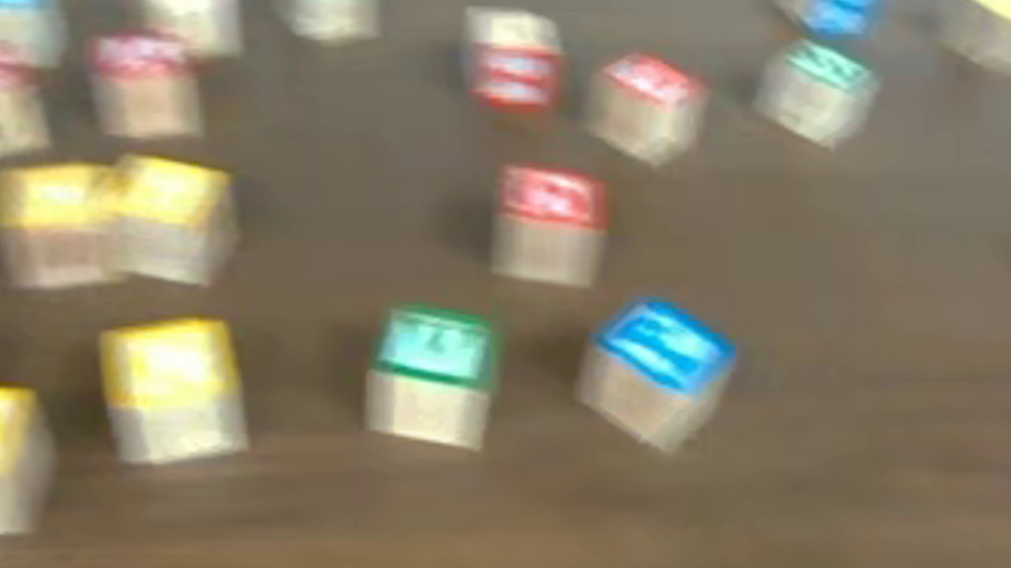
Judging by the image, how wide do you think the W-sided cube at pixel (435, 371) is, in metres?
About 0.037 metres.
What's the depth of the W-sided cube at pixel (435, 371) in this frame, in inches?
It's 12.1 inches away.
